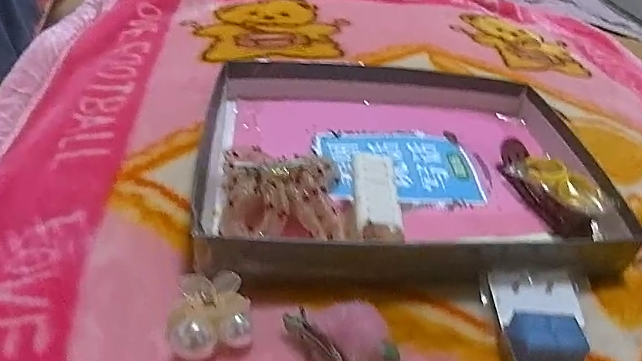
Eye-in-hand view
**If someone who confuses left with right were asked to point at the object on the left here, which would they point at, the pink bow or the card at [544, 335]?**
The card

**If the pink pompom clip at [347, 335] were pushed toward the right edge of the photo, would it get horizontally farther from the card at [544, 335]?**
No

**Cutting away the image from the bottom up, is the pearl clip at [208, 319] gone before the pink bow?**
Yes

